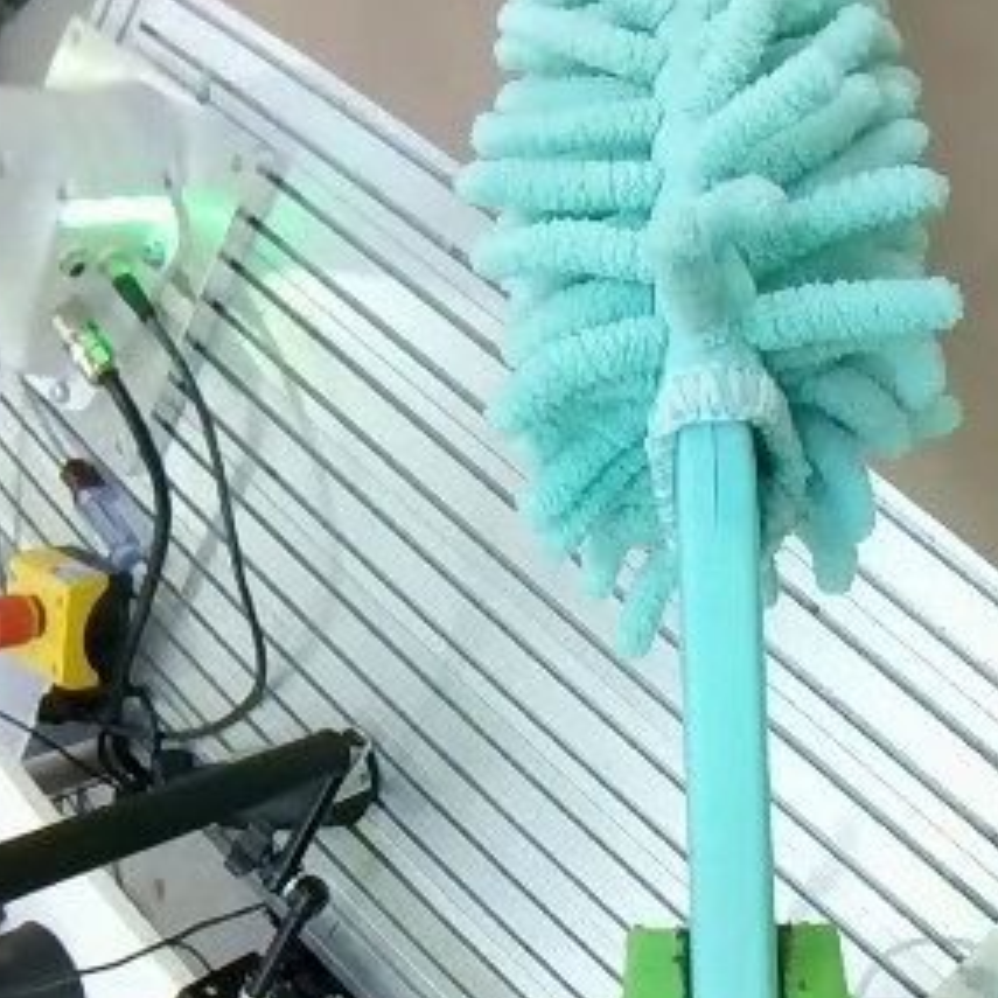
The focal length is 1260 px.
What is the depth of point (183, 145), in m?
0.70
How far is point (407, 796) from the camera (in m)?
0.73
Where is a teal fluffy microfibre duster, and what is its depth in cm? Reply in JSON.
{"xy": [698, 169], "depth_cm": 14.1}
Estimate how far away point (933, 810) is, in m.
0.58
